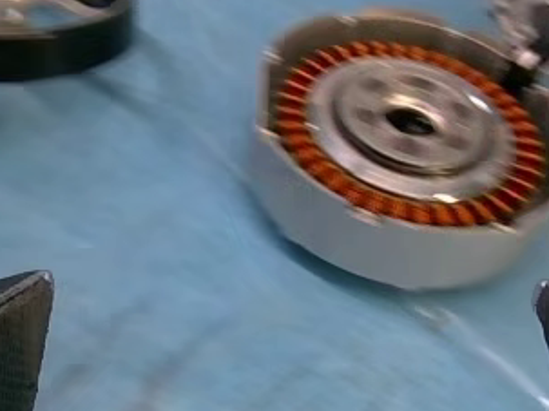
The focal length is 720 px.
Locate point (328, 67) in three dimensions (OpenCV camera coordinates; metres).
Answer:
(0.016, -0.042, 0.222)

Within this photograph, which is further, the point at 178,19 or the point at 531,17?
the point at 178,19

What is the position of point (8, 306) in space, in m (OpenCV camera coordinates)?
(-0.032, 0.012, 0.083)

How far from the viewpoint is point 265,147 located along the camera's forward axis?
7.45 inches

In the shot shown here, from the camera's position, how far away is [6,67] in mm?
199

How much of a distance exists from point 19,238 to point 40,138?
1.59 inches

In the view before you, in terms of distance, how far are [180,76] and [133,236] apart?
73 mm

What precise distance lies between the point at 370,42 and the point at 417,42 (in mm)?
16

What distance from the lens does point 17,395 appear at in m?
0.085

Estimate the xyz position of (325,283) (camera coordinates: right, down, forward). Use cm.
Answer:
(1.3, 2.1, 19.7)

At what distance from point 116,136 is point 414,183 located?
0.094m

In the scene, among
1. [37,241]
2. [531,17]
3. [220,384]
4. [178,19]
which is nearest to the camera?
[220,384]

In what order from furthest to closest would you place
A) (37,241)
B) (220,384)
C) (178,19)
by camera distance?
(178,19)
(37,241)
(220,384)

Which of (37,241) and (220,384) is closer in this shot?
(220,384)

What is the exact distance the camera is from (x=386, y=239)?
0.182 metres

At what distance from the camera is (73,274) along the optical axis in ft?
0.609

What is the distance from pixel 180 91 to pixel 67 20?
4.5cm

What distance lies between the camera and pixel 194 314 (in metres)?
0.184

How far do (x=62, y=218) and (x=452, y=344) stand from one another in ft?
0.365

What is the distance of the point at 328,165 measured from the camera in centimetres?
19.1

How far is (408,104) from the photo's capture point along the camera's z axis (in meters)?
0.212

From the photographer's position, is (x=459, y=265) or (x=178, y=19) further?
(x=178, y=19)

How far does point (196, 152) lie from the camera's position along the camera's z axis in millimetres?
223
